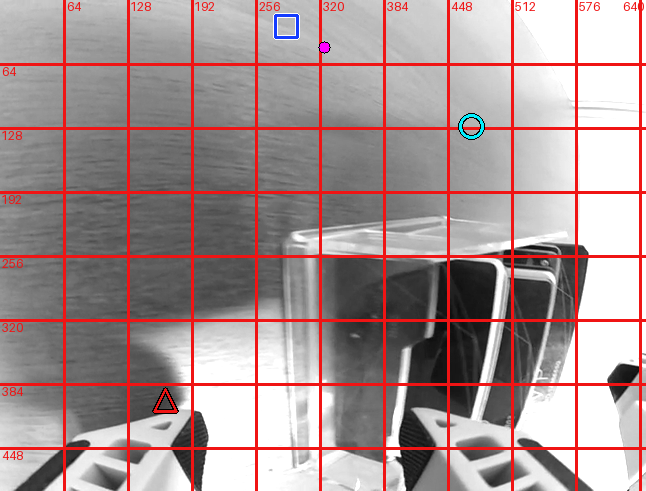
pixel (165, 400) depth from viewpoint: 9.2 cm
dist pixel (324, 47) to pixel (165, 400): 13.2 cm
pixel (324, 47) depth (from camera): 10.7 cm
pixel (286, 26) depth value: 9.7 cm
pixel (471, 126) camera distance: 16.9 cm
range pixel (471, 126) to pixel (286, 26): 12.5 cm
